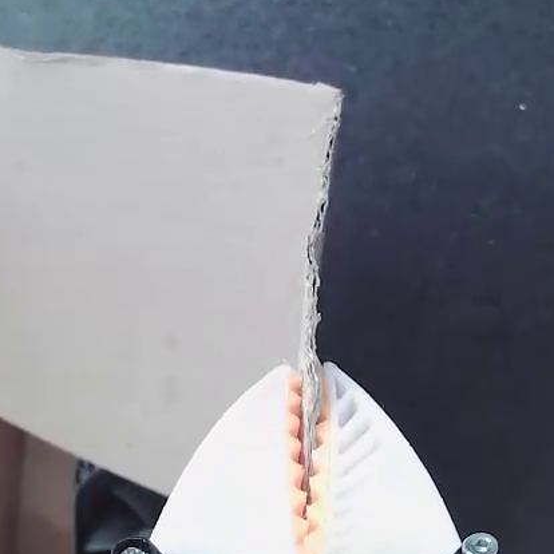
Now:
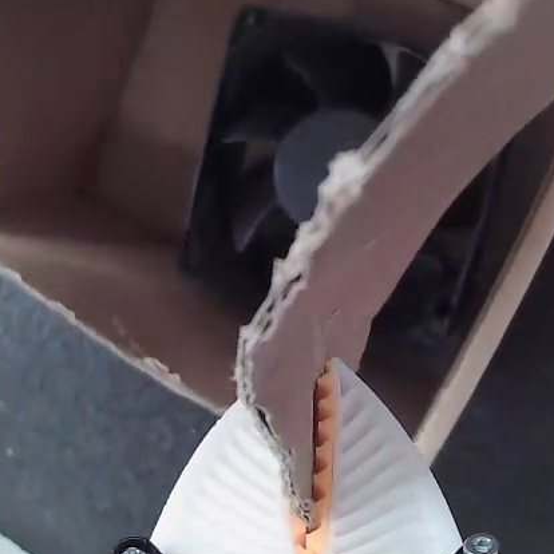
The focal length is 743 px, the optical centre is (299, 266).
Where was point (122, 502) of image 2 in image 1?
out of view
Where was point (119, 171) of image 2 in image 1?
[28, 546]
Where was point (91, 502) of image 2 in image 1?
out of view
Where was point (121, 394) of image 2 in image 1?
out of view
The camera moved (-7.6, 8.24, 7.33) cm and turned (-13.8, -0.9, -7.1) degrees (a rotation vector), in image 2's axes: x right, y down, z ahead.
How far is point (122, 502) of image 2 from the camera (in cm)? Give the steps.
Match in image 1: out of view, so can't triangulate
Depth ~ 31.6 cm
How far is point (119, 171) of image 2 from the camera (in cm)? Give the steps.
Match in image 1: (28, 546)
Lens distortion: too large to triangulate
Depth ~ 28.8 cm
